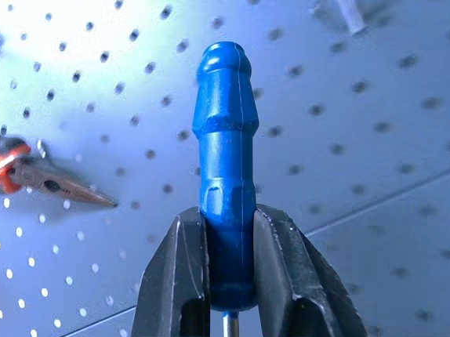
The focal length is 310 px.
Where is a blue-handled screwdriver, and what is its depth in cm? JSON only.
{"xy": [226, 149], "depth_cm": 9.6}
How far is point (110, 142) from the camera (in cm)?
20.9
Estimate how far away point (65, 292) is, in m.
0.230
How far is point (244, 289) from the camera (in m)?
0.087
